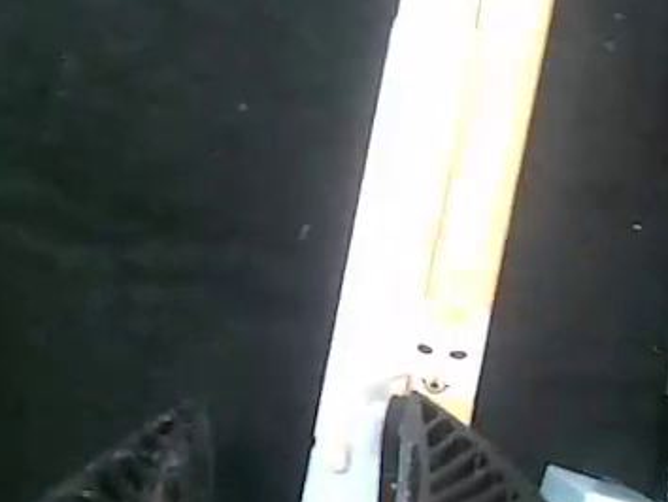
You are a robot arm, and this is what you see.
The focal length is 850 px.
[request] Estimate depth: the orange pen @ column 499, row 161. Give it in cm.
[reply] Somewhere near 14.0 centimetres.
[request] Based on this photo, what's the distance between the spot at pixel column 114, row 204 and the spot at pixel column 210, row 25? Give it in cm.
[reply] Looks like 3.4 centimetres.
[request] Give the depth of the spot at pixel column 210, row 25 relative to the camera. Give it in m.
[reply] Estimated at 0.145 metres.
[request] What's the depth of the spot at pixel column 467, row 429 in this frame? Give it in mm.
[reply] 118 millimetres, roughly.
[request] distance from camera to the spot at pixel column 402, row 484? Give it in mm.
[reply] About 121 millimetres from the camera.
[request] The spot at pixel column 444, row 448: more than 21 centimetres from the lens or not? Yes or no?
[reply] no
